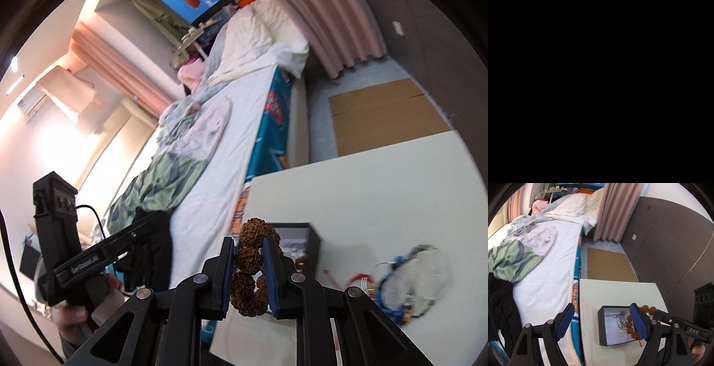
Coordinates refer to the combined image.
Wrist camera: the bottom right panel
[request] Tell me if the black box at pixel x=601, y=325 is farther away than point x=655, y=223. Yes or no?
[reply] no
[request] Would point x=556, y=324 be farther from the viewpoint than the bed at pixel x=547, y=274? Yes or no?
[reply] no
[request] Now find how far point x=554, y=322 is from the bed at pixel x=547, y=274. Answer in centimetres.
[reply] 30
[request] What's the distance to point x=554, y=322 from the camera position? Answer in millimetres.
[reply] 69
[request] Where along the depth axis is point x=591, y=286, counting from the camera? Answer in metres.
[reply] 0.33
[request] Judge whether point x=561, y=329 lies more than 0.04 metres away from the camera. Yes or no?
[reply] yes
